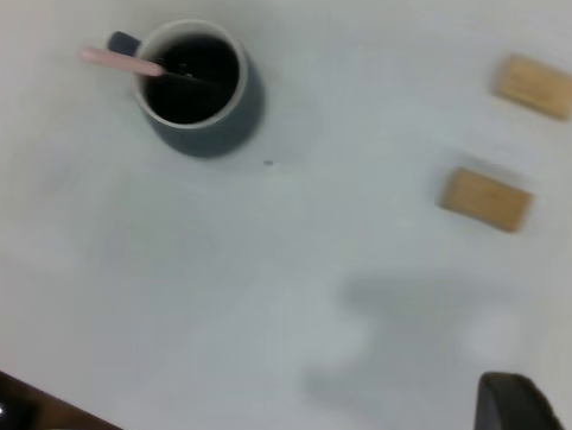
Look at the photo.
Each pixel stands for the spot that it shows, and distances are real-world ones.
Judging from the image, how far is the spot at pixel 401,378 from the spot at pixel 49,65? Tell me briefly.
Estimated: 0.390 m.
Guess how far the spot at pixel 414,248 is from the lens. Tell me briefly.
It's about 0.581 m away.
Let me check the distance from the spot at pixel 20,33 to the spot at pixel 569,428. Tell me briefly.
~0.549 m
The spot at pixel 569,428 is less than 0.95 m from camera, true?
Yes
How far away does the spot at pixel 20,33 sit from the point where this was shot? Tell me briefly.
It's roughly 0.620 m from the lens.
